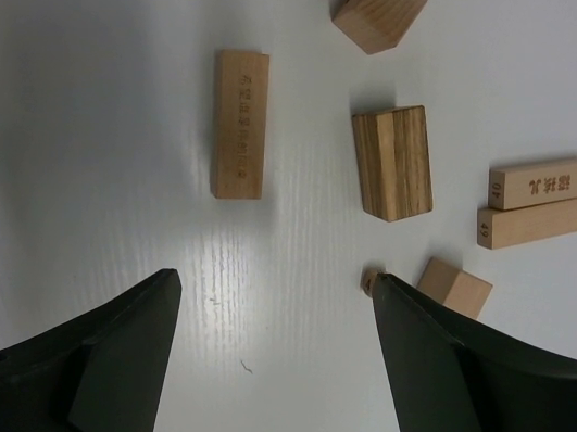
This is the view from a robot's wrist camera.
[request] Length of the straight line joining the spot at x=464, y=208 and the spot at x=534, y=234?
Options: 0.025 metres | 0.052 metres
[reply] 0.052 metres
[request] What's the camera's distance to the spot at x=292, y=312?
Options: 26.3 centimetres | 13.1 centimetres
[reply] 26.3 centimetres
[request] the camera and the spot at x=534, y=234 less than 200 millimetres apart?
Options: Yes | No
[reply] No
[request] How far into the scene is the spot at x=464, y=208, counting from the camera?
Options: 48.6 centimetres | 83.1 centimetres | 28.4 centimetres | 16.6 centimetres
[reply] 28.4 centimetres
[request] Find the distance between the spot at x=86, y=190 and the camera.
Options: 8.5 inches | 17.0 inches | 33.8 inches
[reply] 8.5 inches
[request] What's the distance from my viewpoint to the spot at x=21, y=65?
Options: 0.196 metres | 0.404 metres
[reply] 0.196 metres
